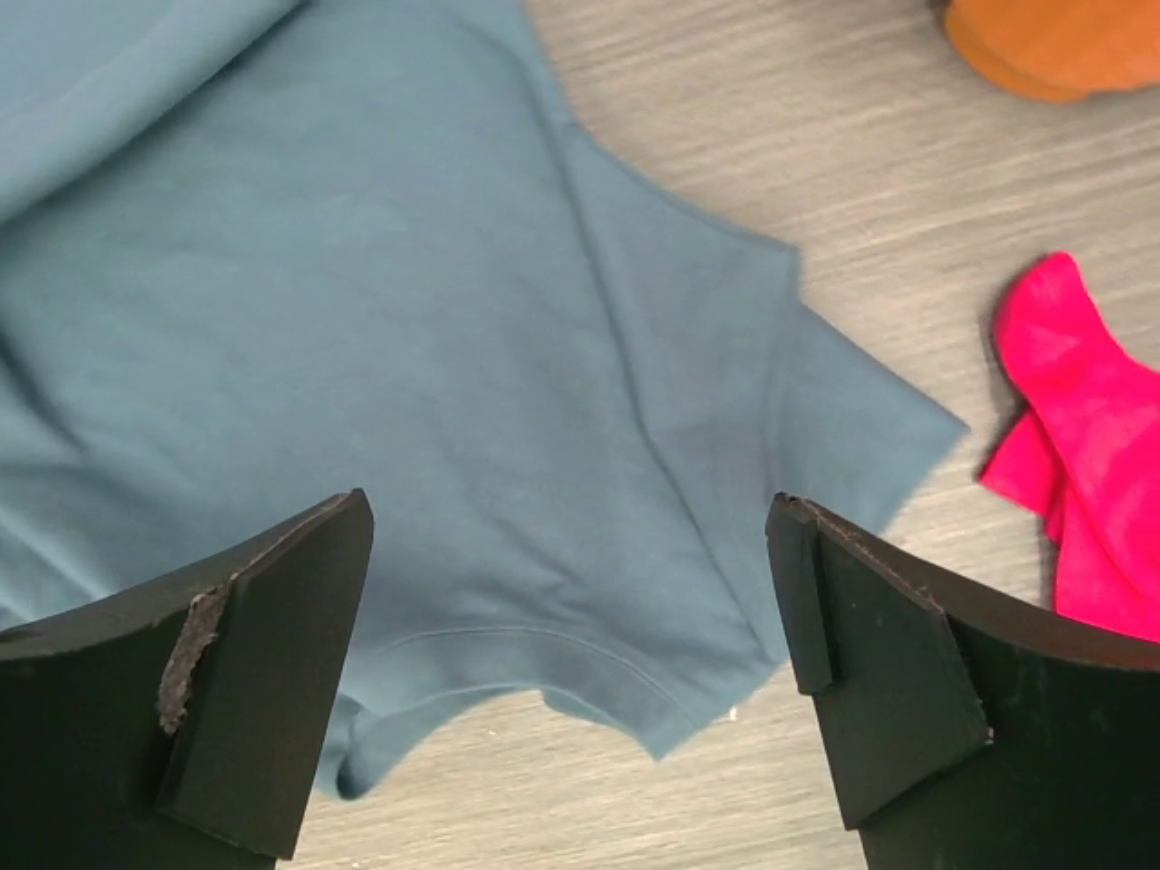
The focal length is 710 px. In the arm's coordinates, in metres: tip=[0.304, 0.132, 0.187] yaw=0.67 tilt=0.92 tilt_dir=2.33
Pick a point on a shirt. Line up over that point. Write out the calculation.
Shirt: at (363, 307)
Spot straight below the gripper: (624, 488)
Offset right in the picture: about -0.121 m
Offset up in the picture: about 0.083 m
Picture right, in the arm's axes = (cos(yaw), sin(yaw)) = (cos(0.67), sin(0.67)) = (0.784, 0.621)
Picture up, in the arm's axes = (-sin(yaw), cos(yaw)) = (-0.621, 0.784)
Move = offset right * picture right + offset up * picture up = -0.121 * (0.784, 0.621) + 0.083 * (-0.621, 0.784) = (-0.146, -0.010) m
Target = tip + move = (0.304, 0.132) + (-0.146, -0.010) = (0.158, 0.122) m
Length of the move = sqrt((-0.146)^2 + (-0.010)^2) = 0.146 m
Lined up before moving (within 0.02 m)? 0.146 >= 0.02, so no
